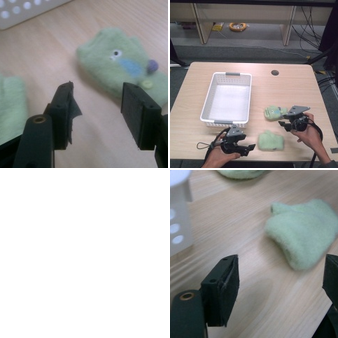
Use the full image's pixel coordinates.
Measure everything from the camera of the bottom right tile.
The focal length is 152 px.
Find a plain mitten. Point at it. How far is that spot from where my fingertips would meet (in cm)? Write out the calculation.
Where the fingertips would meet: pixel (283, 262), depth ~ 11.2 cm
Plain mitten: pixel (304, 233), depth ~ 15.9 cm
Forward = object depth - fingertip depth = 15.9 - 11.2 = 4.7 cm
Right of the fingertips ~ 2.6 cm
Down from the fingertips ~ -2.8 cm
Straight-line distance = sqrt(forward**2 + right**2 + down**2) = sqrt(4.7**2 + 2.6**2 + (-2.8)**2) = 6.1 cm
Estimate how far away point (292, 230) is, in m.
0.15
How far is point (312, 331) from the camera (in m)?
0.14
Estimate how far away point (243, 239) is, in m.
0.17
